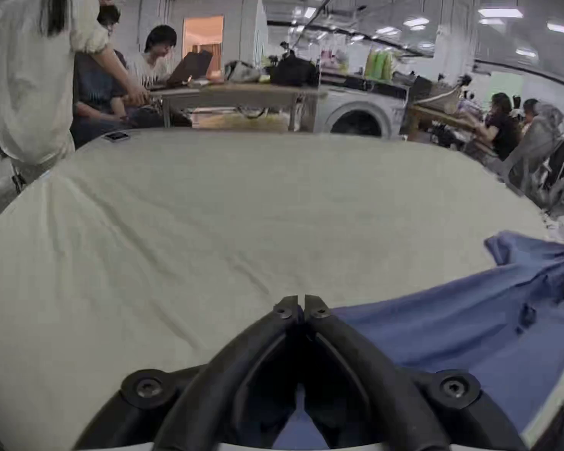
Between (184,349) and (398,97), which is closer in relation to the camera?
(184,349)

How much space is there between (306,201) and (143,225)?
30.9cm

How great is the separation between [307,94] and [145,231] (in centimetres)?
90.8

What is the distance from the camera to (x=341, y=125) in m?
1.188

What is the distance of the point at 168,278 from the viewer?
0.260 metres

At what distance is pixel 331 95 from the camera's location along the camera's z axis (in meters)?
1.048

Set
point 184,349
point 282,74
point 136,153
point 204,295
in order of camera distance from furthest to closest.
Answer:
1. point 282,74
2. point 136,153
3. point 204,295
4. point 184,349

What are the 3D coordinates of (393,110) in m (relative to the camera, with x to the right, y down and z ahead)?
(0.682, -0.700, 1.095)

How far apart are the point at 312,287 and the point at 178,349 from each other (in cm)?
17.7

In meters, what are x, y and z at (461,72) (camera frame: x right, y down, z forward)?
(4.978, -4.132, 3.577)

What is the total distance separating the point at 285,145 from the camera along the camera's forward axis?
713mm

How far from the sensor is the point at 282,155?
0.624 meters

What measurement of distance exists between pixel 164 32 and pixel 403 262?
6.015 feet

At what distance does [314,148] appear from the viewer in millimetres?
705

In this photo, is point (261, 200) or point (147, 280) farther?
point (261, 200)

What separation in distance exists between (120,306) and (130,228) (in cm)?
15.0

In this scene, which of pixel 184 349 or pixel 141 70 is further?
pixel 141 70

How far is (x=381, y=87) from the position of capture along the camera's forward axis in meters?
1.008

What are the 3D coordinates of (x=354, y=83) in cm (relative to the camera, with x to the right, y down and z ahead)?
(40.3, -79.3, 100.0)

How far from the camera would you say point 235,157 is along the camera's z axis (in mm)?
581

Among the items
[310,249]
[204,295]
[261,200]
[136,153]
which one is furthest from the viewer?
[136,153]

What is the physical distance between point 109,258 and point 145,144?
0.560m

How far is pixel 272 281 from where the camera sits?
276 mm
